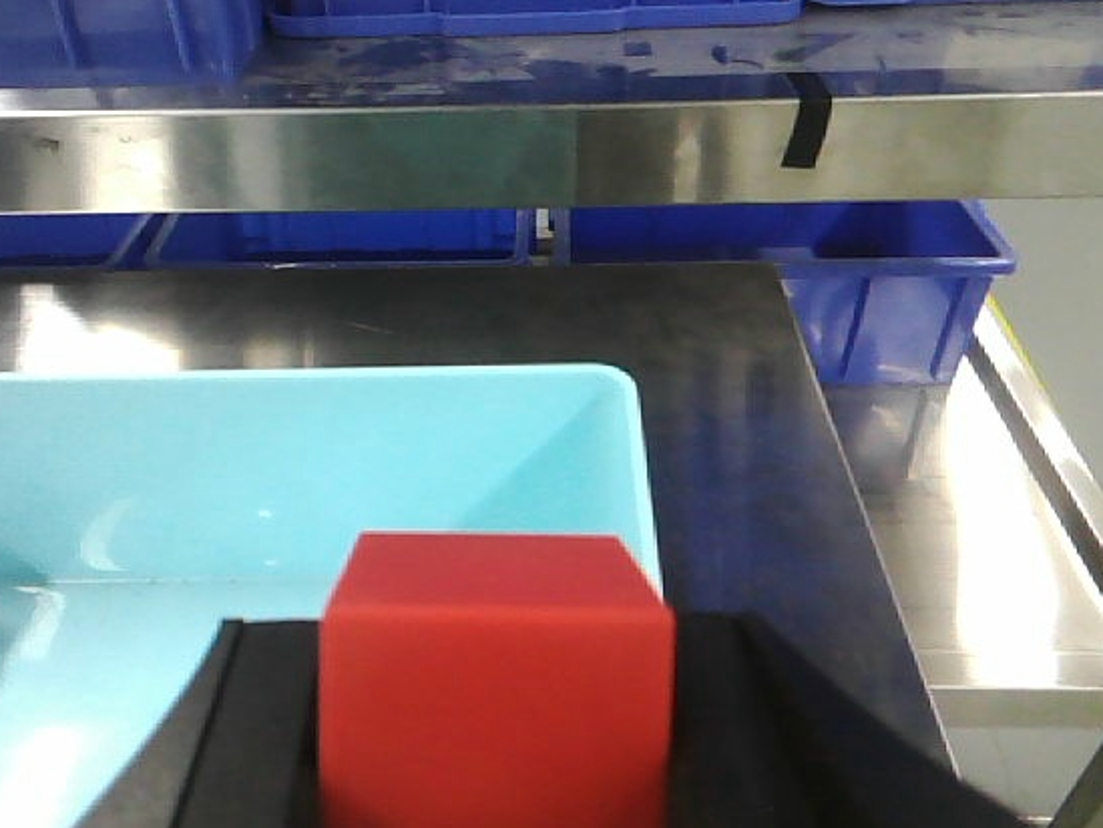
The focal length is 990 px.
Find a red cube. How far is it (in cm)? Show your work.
Location: (495, 668)
Edges: (320, 731), (670, 731)
Span in the image = 670 - 320 = 350 px
Actual span ≈ 3.2 cm
Depth = focal length × actual span / span in the image = 990 × 3.2 / 350 = 9.1 cm
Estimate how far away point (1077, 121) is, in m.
0.508
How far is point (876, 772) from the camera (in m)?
0.078
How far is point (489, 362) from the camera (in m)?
0.510
